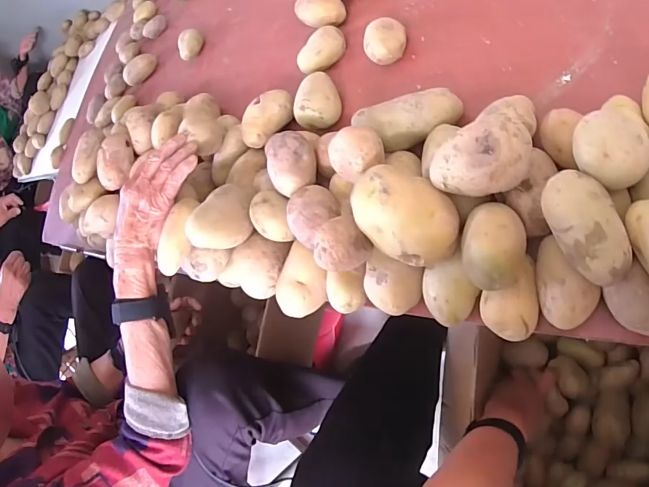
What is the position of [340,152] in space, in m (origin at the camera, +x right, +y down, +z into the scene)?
(0.013, -0.083, 0.409)

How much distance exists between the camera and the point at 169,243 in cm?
46.1

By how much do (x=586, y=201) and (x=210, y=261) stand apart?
14.97 inches

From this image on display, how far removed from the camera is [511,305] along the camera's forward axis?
1.097ft

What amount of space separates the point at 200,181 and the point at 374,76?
0.256 m

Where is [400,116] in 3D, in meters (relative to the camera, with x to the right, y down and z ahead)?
(0.070, -0.123, 0.421)

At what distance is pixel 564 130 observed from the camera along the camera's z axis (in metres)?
0.331

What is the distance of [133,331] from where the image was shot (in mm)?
467

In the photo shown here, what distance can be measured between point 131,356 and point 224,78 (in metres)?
0.443

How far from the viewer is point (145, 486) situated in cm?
44.1

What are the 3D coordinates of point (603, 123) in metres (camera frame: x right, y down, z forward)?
(0.198, -0.093, 0.273)

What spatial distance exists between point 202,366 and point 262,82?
0.394m

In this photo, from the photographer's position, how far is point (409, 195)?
34.2cm

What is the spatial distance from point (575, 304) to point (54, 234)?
1.104m

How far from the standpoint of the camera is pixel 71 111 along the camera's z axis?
1064 mm

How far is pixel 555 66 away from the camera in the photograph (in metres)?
0.396

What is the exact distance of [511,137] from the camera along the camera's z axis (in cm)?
30.6
